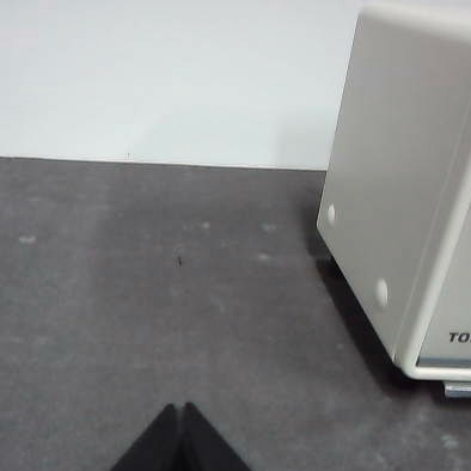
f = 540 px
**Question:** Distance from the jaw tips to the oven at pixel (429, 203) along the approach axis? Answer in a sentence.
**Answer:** For the fingertips to be even with the oven at pixel (429, 203), the arm must advance 174 millimeters.

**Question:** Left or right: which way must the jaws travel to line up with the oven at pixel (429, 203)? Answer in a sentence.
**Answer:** The side of the gripper that the oven at pixel (429, 203) is on is the right.

